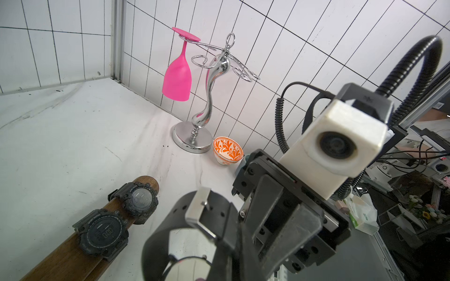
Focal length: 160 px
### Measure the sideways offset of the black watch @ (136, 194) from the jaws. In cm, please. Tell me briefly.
For the black watch @ (136, 194): 17.6 centimetres to the left.

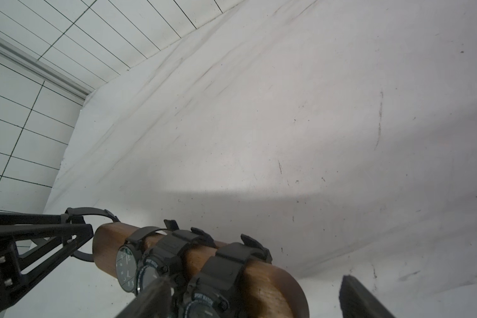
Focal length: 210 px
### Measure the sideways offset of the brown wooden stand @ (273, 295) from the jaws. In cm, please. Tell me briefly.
For the brown wooden stand: 1.1 centimetres to the right.

